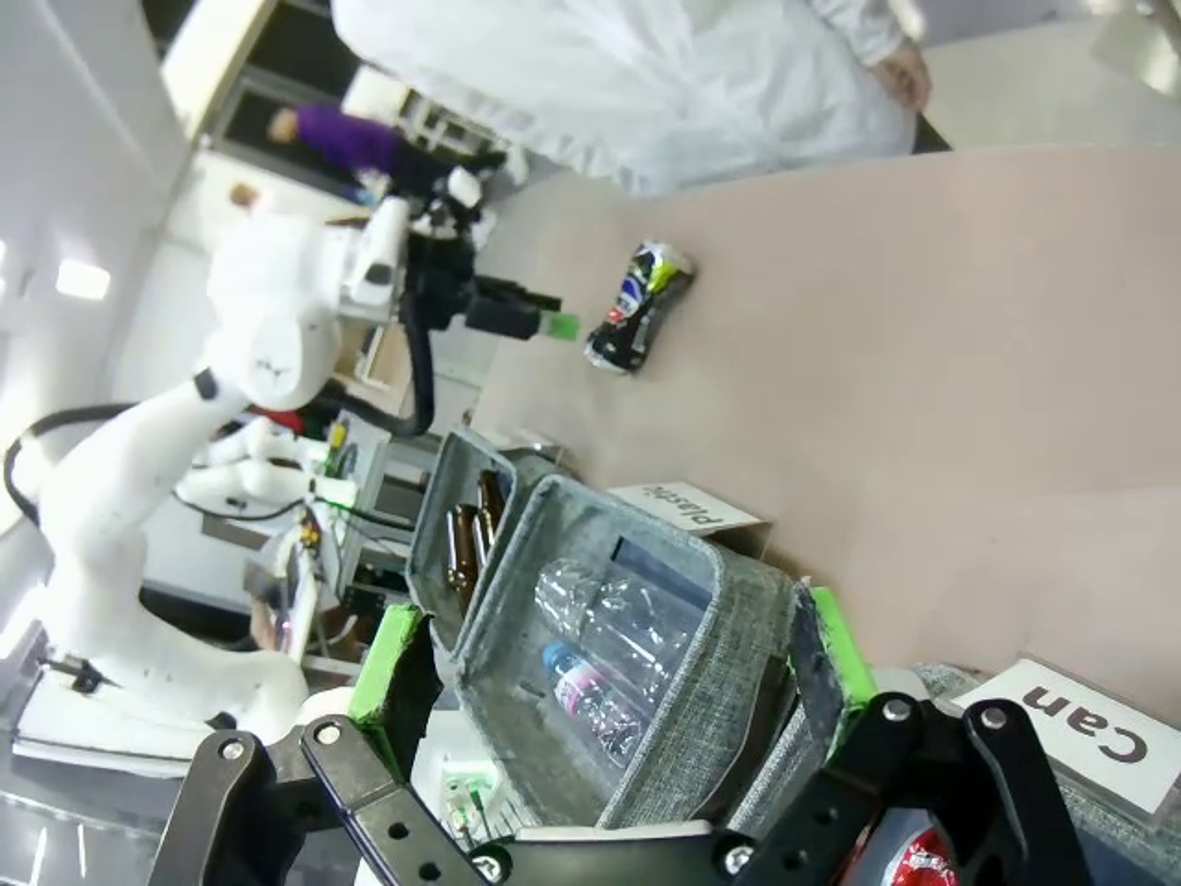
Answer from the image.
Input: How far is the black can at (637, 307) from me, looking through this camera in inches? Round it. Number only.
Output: 25
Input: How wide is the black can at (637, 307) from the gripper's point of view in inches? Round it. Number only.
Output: 2
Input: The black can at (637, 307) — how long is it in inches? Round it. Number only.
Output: 5
